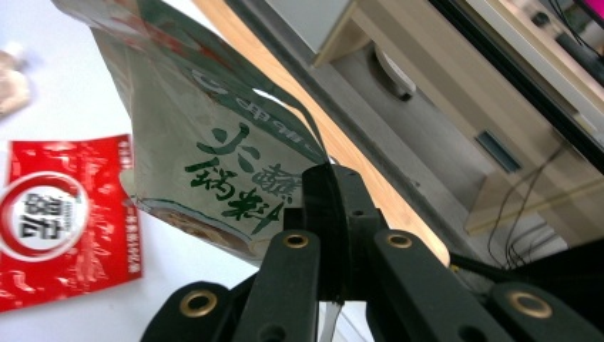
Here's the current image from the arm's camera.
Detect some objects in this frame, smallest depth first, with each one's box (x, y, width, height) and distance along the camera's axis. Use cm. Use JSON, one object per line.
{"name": "red seasoning packet", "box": [0, 135, 141, 177], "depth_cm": 27.4}
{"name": "wooden desk", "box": [195, 0, 254, 264], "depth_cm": 51.0}

